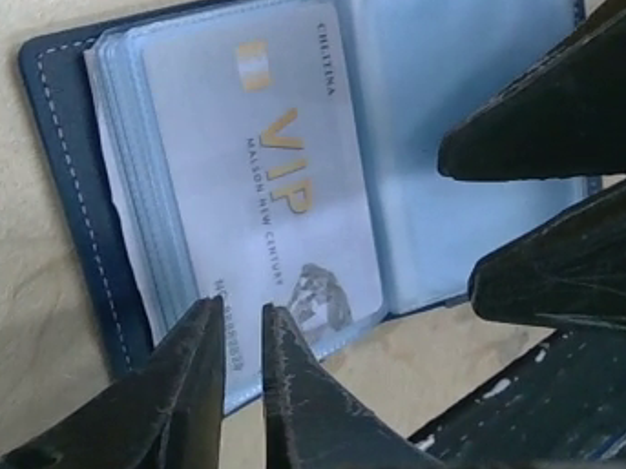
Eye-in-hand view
Operator: If the image were mistakenly rotated 180 degrees, which side of centre would the card holder at [440, 26] land on, left or right?
Robot: left
Operator: Would taping a card over the right half of the image leave the card holder at [440, 26] mostly uncovered?
Robot: no
